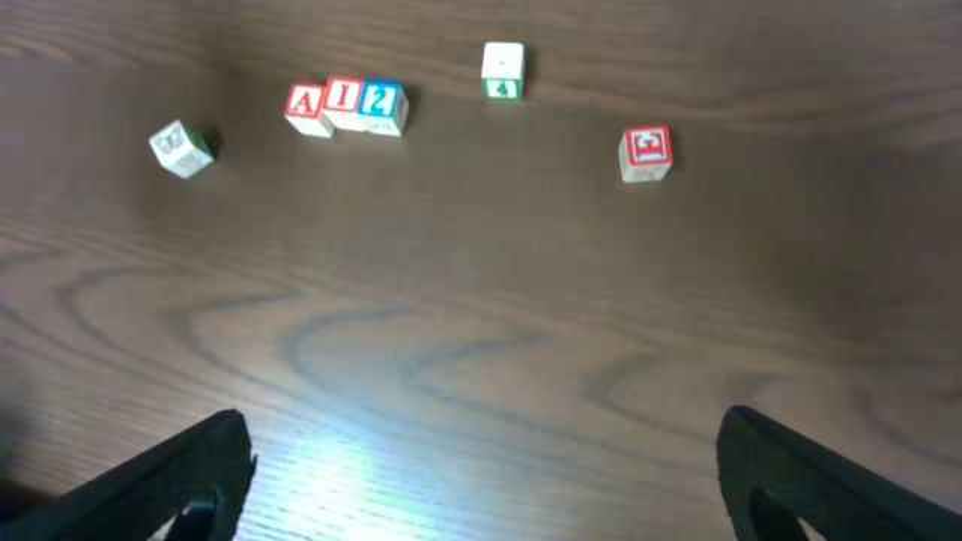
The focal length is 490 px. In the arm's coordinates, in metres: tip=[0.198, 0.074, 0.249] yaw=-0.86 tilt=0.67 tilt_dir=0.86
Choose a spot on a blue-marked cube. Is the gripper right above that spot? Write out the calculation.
Blue-marked cube: at (385, 107)
Where the gripper would land: (522, 403)
Error right in the image ~ -0.100 m
Error up in the image ~ 0.219 m
Image right, in the arm's axes = (cos(yaw), sin(yaw)) = (cos(-0.86), sin(-0.86)) = (0.652, -0.758)
Image up, in the arm's axes = (-sin(yaw), cos(yaw)) = (0.758, 0.652)
Move = error right * image right + error up * image up = -0.100 * (0.652, -0.758) + 0.219 * (0.758, 0.652) = (0.101, 0.219) m
Goal = tip + move = (0.198, 0.074) + (0.101, 0.219) = (0.299, 0.293) m
Length of the move = sqrt(0.101**2 + 0.219**2) = 0.241 m
Lined up (within 0.02 m)? 0.241 >= 0.02, so no
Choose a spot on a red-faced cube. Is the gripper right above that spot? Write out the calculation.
Red-faced cube: at (302, 111)
Where the gripper would land: (522, 403)
Error right in the image ~ -0.167 m
Error up in the image ~ 0.220 m
Image right, in the arm's axes = (cos(yaw), sin(yaw)) = (cos(-0.86), sin(-0.86)) = (0.652, -0.758)
Image up, in the arm's axes = (-sin(yaw), cos(yaw)) = (0.758, 0.652)
Move = error right * image right + error up * image up = -0.167 * (0.652, -0.758) + 0.220 * (0.758, 0.652) = (0.058, 0.270) m
Goal = tip + move = (0.198, 0.074) + (0.058, 0.270) = (0.256, 0.344) m
Length of the move = sqrt(0.058**2 + 0.270**2) = 0.276 m
Lined up (within 0.02 m)? 0.276 >= 0.02, so no
